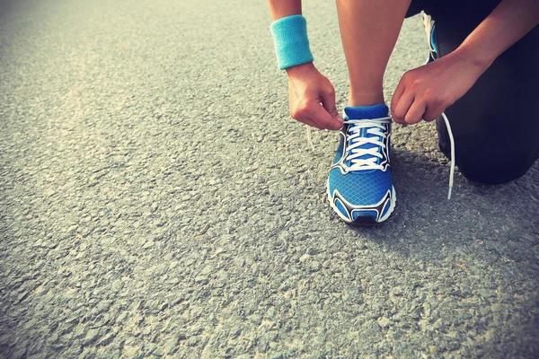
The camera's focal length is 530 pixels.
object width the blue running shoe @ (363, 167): 9 cm
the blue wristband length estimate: 8 cm
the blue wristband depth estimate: 80 cm
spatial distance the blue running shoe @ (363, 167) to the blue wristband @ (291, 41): 22 cm
